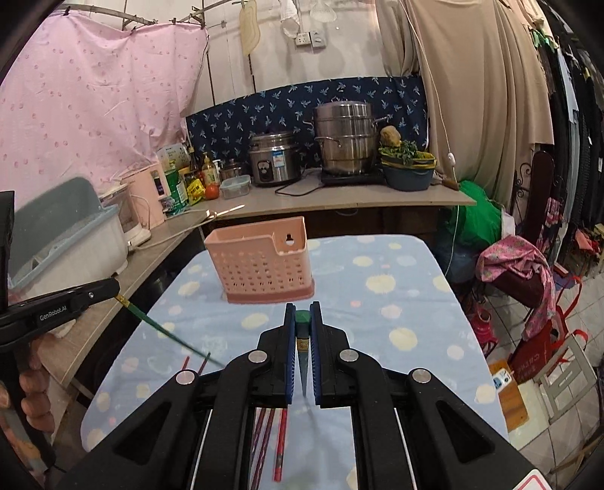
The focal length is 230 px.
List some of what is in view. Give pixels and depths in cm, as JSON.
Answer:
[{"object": "counter", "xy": [340, 198], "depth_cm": 84.4}, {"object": "steel steamer", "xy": [345, 136], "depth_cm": 84.6}, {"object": "pink perforated utensil holder", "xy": [261, 260], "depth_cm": 41.1}, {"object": "rice cooker", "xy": [274, 158], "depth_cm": 101.4}]

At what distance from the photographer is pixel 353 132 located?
0.848m

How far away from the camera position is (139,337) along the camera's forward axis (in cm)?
39.7

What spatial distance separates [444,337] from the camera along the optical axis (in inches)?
12.16

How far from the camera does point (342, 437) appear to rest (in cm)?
21.5

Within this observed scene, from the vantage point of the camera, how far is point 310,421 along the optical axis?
24.2 centimetres

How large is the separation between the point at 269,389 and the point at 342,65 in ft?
5.034

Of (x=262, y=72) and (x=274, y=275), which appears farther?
(x=262, y=72)

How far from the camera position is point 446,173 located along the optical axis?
102.2 centimetres

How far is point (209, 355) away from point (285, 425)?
18.5 centimetres

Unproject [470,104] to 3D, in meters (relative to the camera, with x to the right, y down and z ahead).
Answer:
(0.880, -0.785, 0.801)

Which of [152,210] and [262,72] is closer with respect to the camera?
[152,210]

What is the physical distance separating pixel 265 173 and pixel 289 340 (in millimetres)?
1060

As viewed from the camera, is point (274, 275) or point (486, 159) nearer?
point (274, 275)

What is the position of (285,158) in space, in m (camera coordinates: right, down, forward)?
(-0.085, -0.444, 1.035)

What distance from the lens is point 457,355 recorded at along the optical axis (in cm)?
27.4

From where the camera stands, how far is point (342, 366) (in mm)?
70

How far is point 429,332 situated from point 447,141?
1.101m
